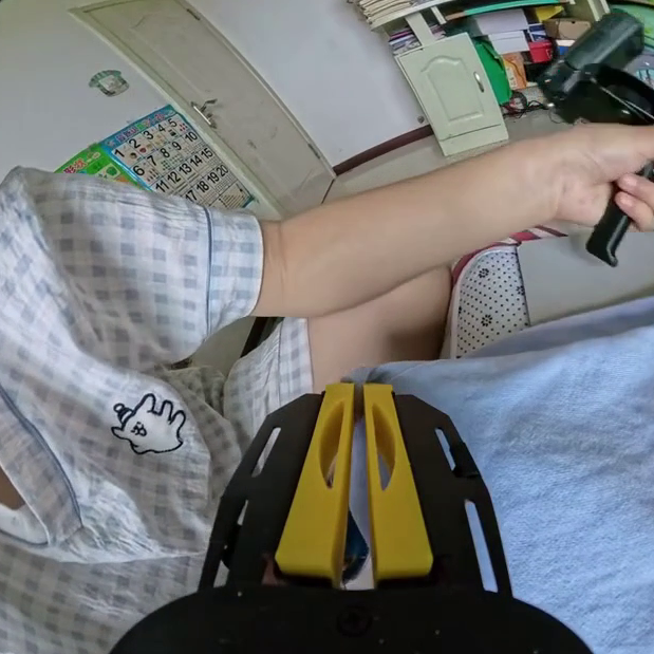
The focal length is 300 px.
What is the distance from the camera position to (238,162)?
1595 mm

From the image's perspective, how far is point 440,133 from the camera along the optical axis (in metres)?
1.626

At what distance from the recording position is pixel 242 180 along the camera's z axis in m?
1.607

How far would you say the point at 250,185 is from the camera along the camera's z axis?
1617 mm
